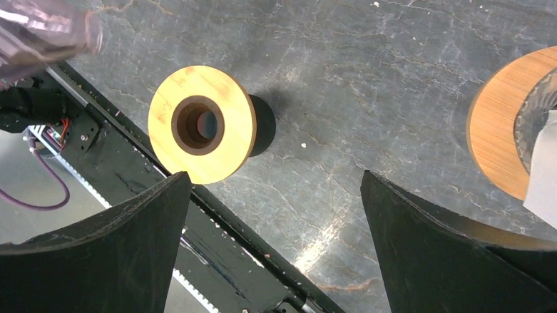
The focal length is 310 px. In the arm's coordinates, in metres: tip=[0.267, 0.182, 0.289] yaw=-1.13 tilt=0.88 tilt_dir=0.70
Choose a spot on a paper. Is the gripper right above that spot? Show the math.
Paper: pixel (554, 195)
Where the gripper would land: (336, 146)
Offset right in the picture ≈ 0.137 m
Offset up in the picture ≈ -0.010 m
Picture right, in the arm's axes = (cos(yaw), sin(yaw)) = (cos(-1.13), sin(-1.13)) = (0.427, -0.904)
Picture up, in the arm's axes = (-sin(yaw), cos(yaw)) = (0.904, 0.427)
Move = offset right × picture right + offset up × picture up = 0.137 × (0.427, -0.904) + (-0.010) × (0.904, 0.427) = (0.049, -0.128) m
Target = tip + move = (0.267, 0.182) + (0.049, -0.128) = (0.316, 0.054) m
Length of the move = √(0.049² + (-0.128)²) = 0.137 m
Lined up (within 0.02 m)? 0.137 ≥ 0.02, so no
